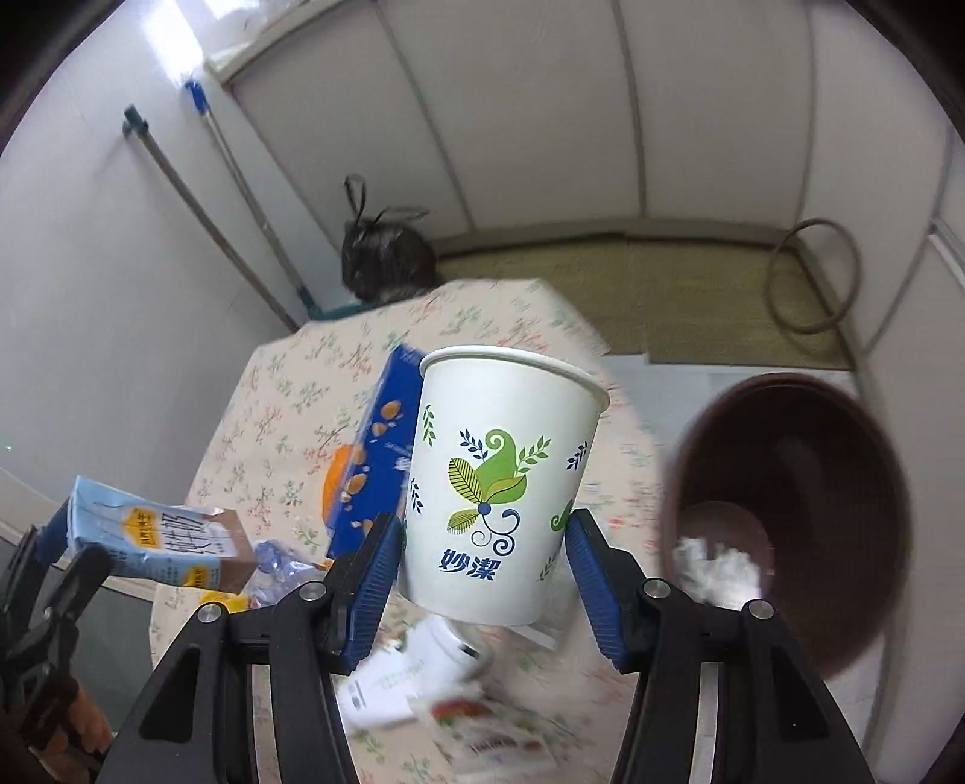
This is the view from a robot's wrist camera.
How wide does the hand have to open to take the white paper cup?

4 cm

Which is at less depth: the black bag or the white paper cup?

the white paper cup

